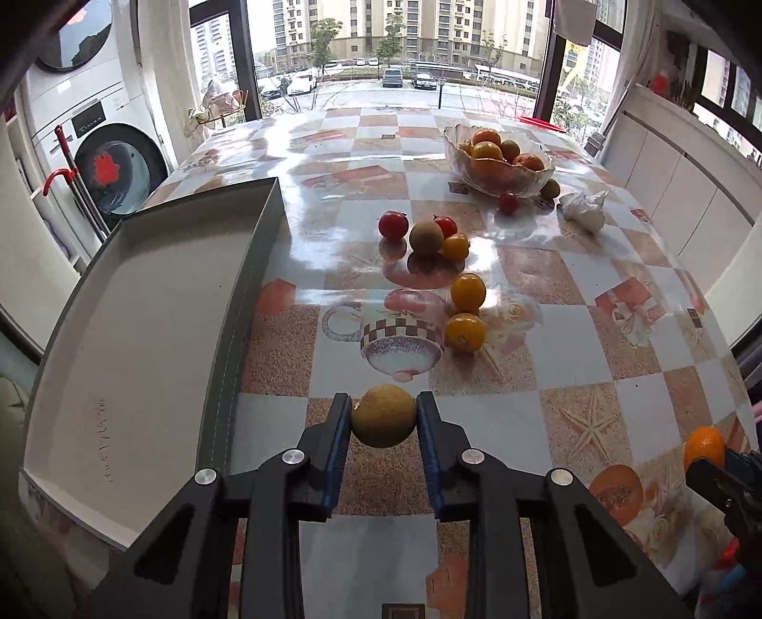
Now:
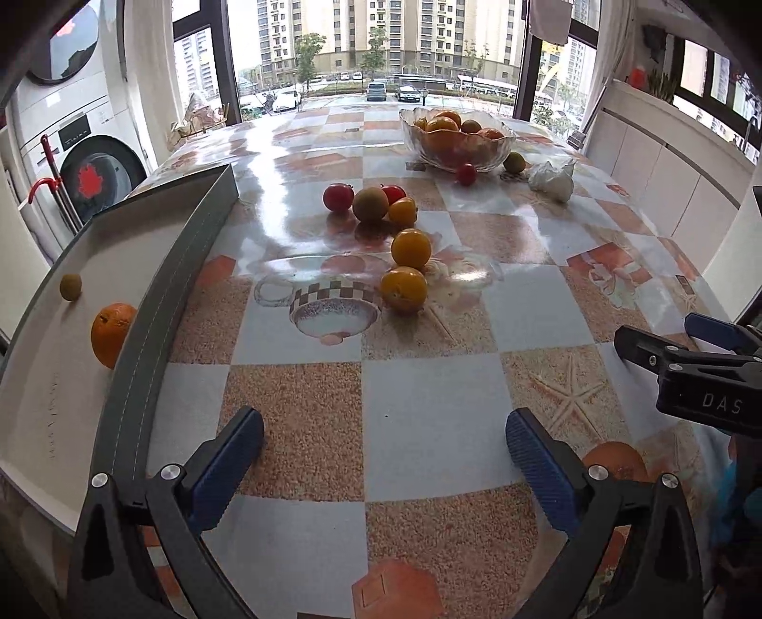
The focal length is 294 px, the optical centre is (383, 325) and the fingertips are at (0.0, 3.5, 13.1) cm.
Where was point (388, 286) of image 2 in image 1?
[454, 332]
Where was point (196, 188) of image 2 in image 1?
[241, 199]
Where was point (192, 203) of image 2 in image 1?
[235, 213]
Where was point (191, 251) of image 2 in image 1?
[251, 279]
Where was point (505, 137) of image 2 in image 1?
[546, 169]
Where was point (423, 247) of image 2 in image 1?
[481, 293]
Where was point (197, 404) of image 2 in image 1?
[279, 434]
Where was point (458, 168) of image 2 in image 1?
[500, 195]
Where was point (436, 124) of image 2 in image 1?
[482, 151]
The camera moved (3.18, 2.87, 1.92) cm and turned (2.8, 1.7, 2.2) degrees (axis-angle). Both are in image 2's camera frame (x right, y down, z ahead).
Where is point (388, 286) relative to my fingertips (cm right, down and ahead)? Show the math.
Same point in image 1: (454, 332)
Lens distortion: small
Without the rotation = (454, 332) rotated by (-2.8, -1.7, -2.2) degrees = (445, 344)
Shift in y = 344 - 286 = 58 px
Pixels from centre = 344 - 325 = 19 px
Depth = (focal length * move down - pixels from centre * move ahead) / shift = (294 * 2.87 - 19 * 1.92) / 58 = (843.78 - 36.48) / 58 = 807.3 / 58 = 13.9 cm
Right of the camera = (x - centre x) * depth / focal length = (388 - 383) * 13.9 / 294 = 0.2 cm
Down from the camera = (y - centre y) * depth / focal length = (286 - 325) * 13.9 / 294 = -1.8 cm
From the fingertips = (right, down, depth) - fingertips = (0.2, -1.8, 13.9) - (0.0, 3.5, 13.1) = (0.2, -5.3, 0.8) cm
Is that point where the fingertips would close? no
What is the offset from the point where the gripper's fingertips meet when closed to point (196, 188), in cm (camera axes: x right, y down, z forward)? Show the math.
Same point in image 1: (241, 199)
Lens distortion: too large to triangulate
Estimated depth: about 21.8 cm
Right of the camera: about -17.9 cm
Down from the camera: about -13.1 cm
From the fingertips = (right, down, depth) - fingertips = (-17.9, -13.1, 21.8) - (0.0, 3.5, 13.1) = (-17.9, -16.6, 8.7) cm
Is that point where the fingertips would close? no
